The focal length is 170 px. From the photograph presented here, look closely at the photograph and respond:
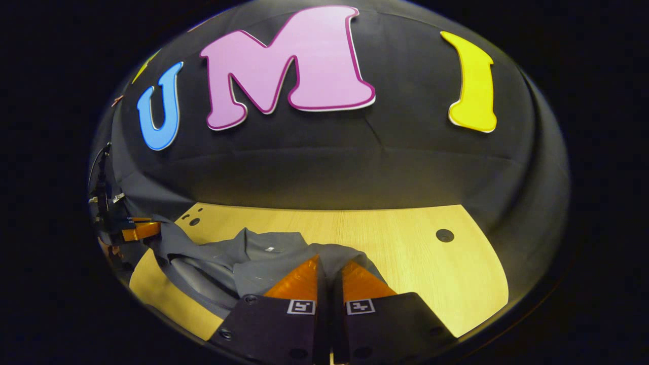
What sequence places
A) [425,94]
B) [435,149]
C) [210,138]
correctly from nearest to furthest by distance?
1. [425,94]
2. [435,149]
3. [210,138]

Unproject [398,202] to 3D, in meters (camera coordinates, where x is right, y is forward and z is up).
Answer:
(0.203, 0.420, -0.049)

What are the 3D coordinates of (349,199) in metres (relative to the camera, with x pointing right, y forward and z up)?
(0.064, 0.435, -0.040)

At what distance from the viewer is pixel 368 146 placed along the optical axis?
0.307 metres

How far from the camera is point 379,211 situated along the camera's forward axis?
1.491 feet

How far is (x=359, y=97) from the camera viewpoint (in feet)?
0.776

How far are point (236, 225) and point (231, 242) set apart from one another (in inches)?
4.02

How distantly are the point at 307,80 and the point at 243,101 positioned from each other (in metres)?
0.139

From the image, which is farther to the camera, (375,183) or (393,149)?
(375,183)

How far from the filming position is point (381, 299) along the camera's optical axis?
0.062m

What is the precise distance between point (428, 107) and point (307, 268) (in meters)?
0.336

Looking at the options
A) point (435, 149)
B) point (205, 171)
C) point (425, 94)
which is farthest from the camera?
point (205, 171)

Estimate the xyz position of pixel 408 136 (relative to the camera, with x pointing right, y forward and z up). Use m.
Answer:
(0.163, 0.276, 0.112)

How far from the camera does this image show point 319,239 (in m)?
0.394

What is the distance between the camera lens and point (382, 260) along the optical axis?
306mm

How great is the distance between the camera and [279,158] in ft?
1.158

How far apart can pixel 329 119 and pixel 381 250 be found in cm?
33.3

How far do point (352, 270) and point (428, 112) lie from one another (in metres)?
0.315

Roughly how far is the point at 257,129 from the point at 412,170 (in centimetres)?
35.4

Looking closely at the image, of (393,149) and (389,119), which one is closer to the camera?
(389,119)

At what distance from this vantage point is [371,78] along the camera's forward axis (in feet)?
0.688

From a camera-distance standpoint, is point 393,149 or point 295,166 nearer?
point 393,149

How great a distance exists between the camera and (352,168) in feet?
1.154
